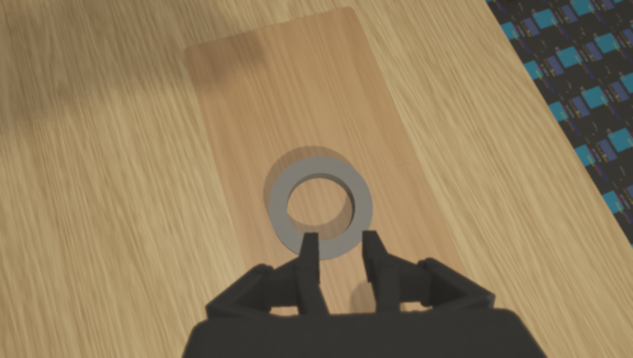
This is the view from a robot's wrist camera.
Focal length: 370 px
Point (194, 27) lies at roughly 48.3 centimeters from the camera.
The camera is separated from point (69, 294) by 39.1 centimeters.
The Euclidean distance from point (194, 27) to point (69, 294) measures 35.2 centimeters.
The distance from the camera to point (197, 114) comes out to 45.2 centimeters.
The z-distance from the camera to point (470, 29) is 51.0 centimeters.
The vector from point (110, 351) to point (54, 137) has a length of 25.3 centimeters.
